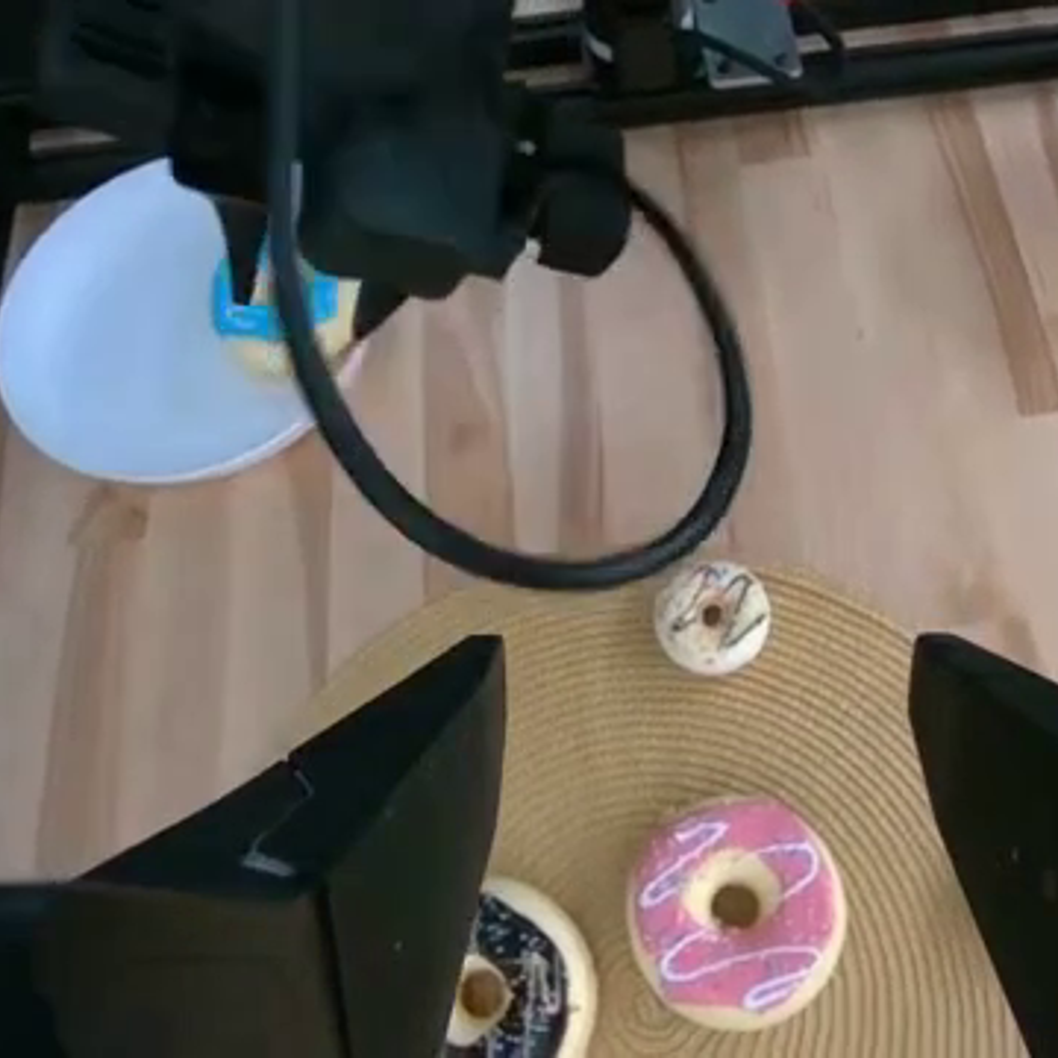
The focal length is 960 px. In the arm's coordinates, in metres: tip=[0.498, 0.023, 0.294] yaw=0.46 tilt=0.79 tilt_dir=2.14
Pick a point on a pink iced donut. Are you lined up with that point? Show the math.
Pink iced donut: at (730, 903)
Going straight down, the gripper lands at: (751, 874)
Gap right in the image ≈ -0.008 m
Gap up in the image ≈ -0.009 m
Image right, in the arm's axes = (cos(yaw), sin(yaw)) = (cos(0.46), sin(0.46)) = (0.896, 0.444)
Image up, in the arm's axes = (-sin(yaw), cos(yaw)) = (-0.444, 0.896)
Move = gap right × image right + gap up × image up = -0.008 × (0.896, 0.444) + (-0.009) × (-0.444, 0.896) = (-0.003, -0.012) m
Goal = tip + move = (0.498, 0.023) + (-0.003, -0.012) = (0.495, 0.011) m
Length of the move = √((-0.003)² + (-0.012)²) = 0.012 m
Lined up (within 0.02 m)? 0.012 < 0.02, so yes
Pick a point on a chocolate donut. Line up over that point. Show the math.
Chocolate donut: at (489, 985)
Going straight down, the gripper lands at: (751, 874)
Gap right in the image ≈ -0.097 m
Gap up in the image ≈ -0.038 m
Image right, in the arm's axes = (cos(yaw), sin(yaw)) = (cos(0.46), sin(0.46)) = (0.896, 0.444)
Image up, in the arm's axes = (-sin(yaw), cos(yaw)) = (-0.444, 0.896)
Move = gap right × image right + gap up × image up = -0.097 × (0.896, 0.444) + (-0.038) × (-0.444, 0.896) = (-0.070, -0.077) m
Goal = tip + move = (0.498, 0.023) + (-0.070, -0.077) = (0.428, -0.054) m
Length of the move = √((-0.070)² + (-0.077)²) = 0.104 m
Lined up already (within 0.02 m)? 0.104 ≥ 0.02, so no
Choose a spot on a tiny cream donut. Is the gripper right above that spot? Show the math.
Tiny cream donut: at (712, 615)
Going straight down, the gripper lands at: (751, 874)
Gap right in the image ≈ -0.012 m
Gap up in the image ≈ 0.105 m
Image right, in the arm's axes = (cos(yaw), sin(yaw)) = (cos(0.46), sin(0.46)) = (0.896, 0.444)
Image up, in the arm's axes = (-sin(yaw), cos(yaw)) = (-0.444, 0.896)
Move = gap right × image right + gap up × image up = -0.012 × (0.896, 0.444) + 0.105 × (-0.444, 0.896) = (-0.057, 0.089) m
Goal = tip + move = (0.498, 0.023) + (-0.057, 0.089) = (0.441, 0.112) m
Length of the move = √((-0.057)² + 0.089²) = 0.106 m
Lined up (within 0.02 m)? 0.106 ≥ 0.02, so no
